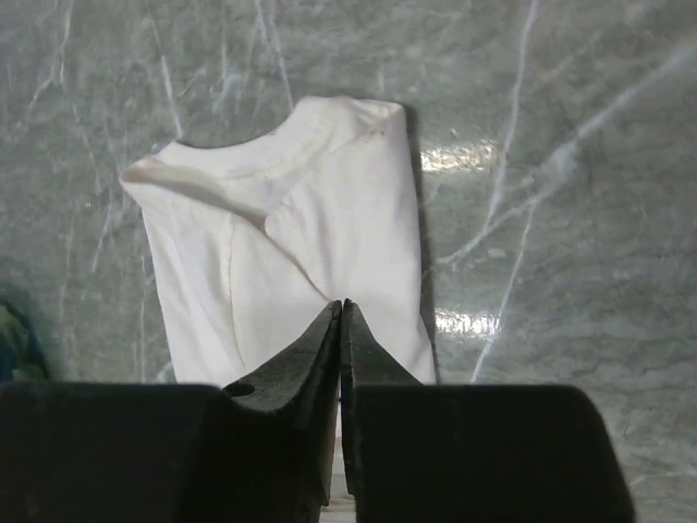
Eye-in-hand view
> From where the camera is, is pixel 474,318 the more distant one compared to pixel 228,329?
no
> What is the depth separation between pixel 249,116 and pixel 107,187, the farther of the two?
About 9.6 centimetres.
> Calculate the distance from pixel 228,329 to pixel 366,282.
Around 12.1 centimetres.
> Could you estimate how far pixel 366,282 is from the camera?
Around 26.3 centimetres.
